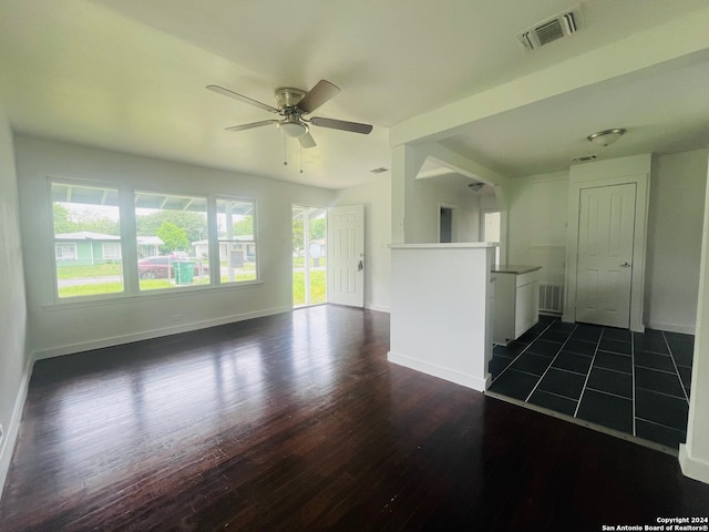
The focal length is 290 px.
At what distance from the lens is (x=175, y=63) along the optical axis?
1.96m

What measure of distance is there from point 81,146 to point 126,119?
1335mm

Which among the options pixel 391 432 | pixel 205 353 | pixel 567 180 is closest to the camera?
pixel 391 432

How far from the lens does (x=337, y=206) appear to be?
6.20 meters

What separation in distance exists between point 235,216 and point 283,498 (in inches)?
173

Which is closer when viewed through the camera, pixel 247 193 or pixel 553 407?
pixel 553 407

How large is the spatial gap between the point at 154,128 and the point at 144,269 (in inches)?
78.4

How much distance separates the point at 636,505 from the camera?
1.39m

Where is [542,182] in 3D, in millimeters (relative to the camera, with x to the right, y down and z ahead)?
(3247, -1446, 5027)

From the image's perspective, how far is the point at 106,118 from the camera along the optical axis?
275cm

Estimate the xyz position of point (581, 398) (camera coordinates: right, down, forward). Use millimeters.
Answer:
(1817, 1062, 2332)

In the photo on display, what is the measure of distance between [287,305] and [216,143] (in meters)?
3.18

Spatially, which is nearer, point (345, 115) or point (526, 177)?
point (345, 115)

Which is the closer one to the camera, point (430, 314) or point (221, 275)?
point (430, 314)

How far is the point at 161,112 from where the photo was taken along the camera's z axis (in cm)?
264

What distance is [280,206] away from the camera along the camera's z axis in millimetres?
5508

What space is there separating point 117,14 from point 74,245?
3.10m

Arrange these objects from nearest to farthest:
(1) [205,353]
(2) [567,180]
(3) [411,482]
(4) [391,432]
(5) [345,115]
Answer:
(3) [411,482] < (4) [391,432] < (5) [345,115] < (1) [205,353] < (2) [567,180]

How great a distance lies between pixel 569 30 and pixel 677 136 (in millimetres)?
2917

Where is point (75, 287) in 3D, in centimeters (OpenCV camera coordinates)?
(-339, 26, 354)

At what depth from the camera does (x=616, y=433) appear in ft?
6.28

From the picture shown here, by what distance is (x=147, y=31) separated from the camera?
1678 mm

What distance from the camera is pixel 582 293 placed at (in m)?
4.47
